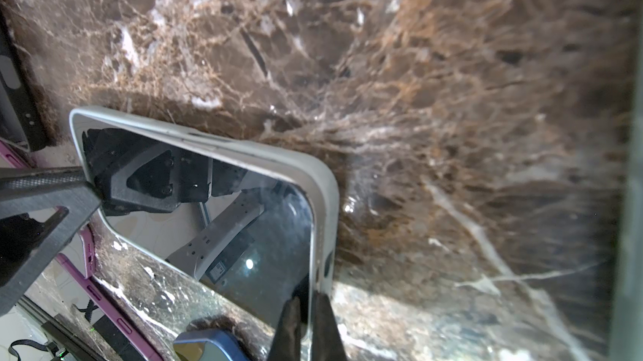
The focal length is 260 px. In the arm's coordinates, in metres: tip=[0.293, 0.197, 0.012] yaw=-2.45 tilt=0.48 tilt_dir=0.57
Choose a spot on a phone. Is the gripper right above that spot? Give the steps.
Phone: at (227, 207)
Spot straight below the gripper: (320, 277)
Gap right in the picture ≈ -0.043 m
Gap up in the picture ≈ 0.024 m
Picture right, in the arm's axes = (cos(yaw), sin(yaw)) = (cos(-2.45), sin(-2.45)) = (-0.770, -0.638)
Picture up, in the arm's axes = (-sin(yaw), cos(yaw)) = (0.638, -0.770)
Move = gap right × picture right + gap up × picture up = -0.043 × (-0.770, -0.638) + 0.024 × (0.638, -0.770) = (0.048, 0.009) m
Target = tip + move = (0.293, 0.197) + (0.048, 0.009) = (0.341, 0.206) m
Distance to move = √(0.048² + 0.009²) = 0.049 m
Lined up (within 0.02 m)? 0.049 ≥ 0.02, so no
